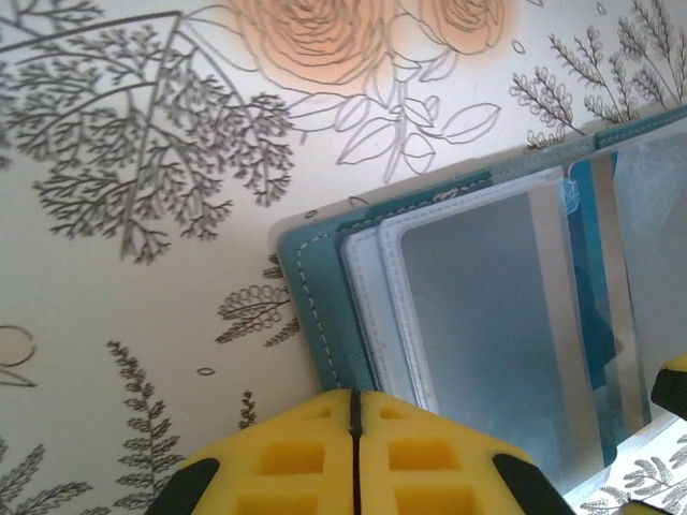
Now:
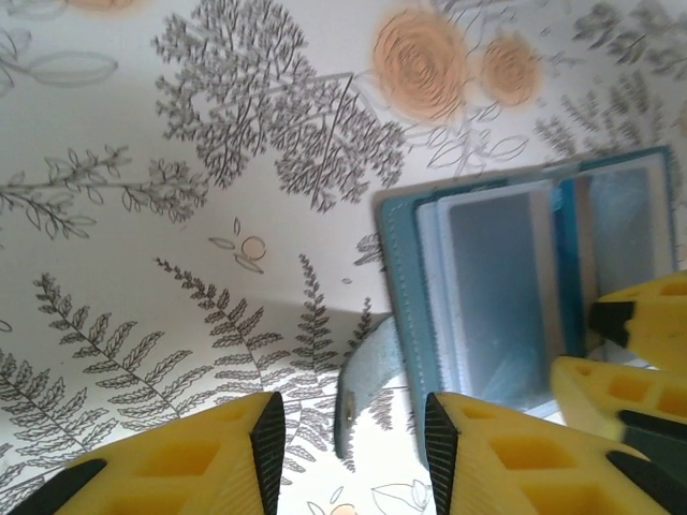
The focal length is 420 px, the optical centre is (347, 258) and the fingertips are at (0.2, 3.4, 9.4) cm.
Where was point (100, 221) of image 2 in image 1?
out of view
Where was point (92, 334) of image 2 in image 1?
out of view
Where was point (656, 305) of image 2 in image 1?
out of view
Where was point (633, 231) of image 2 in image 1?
[673, 225]
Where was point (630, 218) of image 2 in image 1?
[670, 207]
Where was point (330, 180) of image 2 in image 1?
[154, 206]
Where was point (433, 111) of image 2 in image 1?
[339, 70]
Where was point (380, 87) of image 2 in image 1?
[238, 34]
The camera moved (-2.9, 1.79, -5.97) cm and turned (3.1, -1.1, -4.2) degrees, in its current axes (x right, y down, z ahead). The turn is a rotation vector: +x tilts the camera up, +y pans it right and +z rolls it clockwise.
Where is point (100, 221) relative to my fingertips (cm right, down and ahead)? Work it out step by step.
Match in image 1: out of view, so can't triangulate
Depth by eye ≈ 11.5 cm
Right of the camera = (x - centre x) × depth / focal length = (100 - 347) × 11.5 / 420 = -6.8 cm
Down from the camera = (y - centre y) × depth / focal length = (221 - 258) × 11.5 / 420 = -1.0 cm
From the fingertips = (right, down, depth) - fingertips = (-6.8, -1.0, 11.5) - (0.2, 3.4, 9.4) = (-7.0, -4.4, 2.1) cm
Would closing now pinch that exact spot? no
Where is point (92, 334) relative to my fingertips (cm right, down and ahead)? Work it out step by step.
Match in image 1: out of view, so can't triangulate
Depth by eye ≈ 11.5 cm
Right of the camera = (x - centre x) × depth / focal length = (92 - 347) × 11.5 / 420 = -7.0 cm
Down from the camera = (y - centre y) × depth / focal length = (334 - 258) × 11.5 / 420 = 2.1 cm
From the fingertips = (right, down, depth) - fingertips = (-7.0, 2.1, 11.5) - (0.2, 3.4, 9.4) = (-7.2, -1.3, 2.1) cm
Would closing now pinch that exact spot? no
